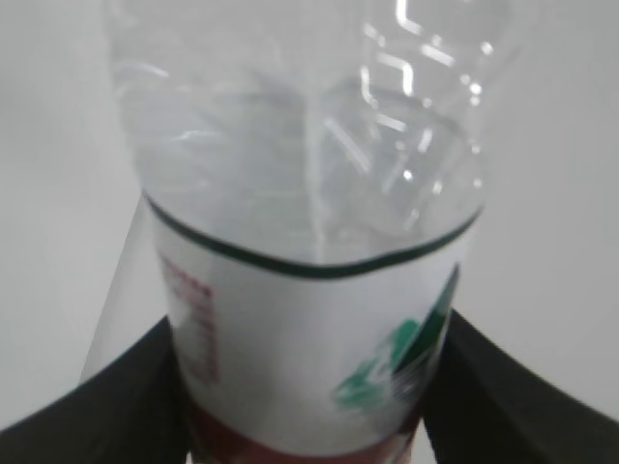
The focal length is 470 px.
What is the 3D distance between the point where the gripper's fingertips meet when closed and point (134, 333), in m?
0.401

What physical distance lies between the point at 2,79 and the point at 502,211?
1.318ft

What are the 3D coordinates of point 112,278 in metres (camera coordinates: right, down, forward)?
(-0.205, 0.067, 0.491)

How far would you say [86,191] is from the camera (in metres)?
0.436

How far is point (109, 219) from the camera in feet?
1.566

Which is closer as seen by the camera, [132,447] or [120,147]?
[132,447]

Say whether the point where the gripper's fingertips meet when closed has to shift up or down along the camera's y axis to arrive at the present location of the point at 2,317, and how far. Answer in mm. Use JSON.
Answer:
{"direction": "down", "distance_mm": 50}

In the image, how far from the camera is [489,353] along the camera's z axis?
0.293ft

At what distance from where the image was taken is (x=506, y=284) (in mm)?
419

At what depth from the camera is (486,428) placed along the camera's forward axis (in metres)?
0.074

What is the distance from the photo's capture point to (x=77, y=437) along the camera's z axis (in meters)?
0.064

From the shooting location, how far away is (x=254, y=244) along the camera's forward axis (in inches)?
11.29

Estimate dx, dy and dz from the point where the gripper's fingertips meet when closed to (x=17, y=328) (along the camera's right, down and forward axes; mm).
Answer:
(-222, 61, 242)

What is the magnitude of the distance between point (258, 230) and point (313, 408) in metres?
0.221

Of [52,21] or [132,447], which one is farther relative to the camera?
[52,21]

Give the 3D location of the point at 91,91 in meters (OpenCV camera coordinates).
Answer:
(-0.200, -0.112, 0.434)

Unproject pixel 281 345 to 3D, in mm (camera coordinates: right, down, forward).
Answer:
(-5, 21, 75)

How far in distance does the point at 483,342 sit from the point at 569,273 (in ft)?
1.200

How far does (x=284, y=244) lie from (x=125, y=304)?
27.5cm

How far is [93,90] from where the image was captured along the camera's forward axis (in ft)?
1.436

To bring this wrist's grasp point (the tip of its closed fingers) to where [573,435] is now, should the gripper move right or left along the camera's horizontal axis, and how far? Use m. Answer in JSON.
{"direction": "right", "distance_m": 0.036}

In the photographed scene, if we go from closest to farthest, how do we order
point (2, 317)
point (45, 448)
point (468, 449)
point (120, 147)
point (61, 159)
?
1. point (45, 448)
2. point (468, 449)
3. point (2, 317)
4. point (61, 159)
5. point (120, 147)

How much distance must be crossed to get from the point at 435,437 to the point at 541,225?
359 mm

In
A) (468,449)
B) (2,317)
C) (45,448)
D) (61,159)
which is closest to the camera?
(45,448)

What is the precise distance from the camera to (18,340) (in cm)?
36.5

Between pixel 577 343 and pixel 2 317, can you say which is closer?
pixel 2 317
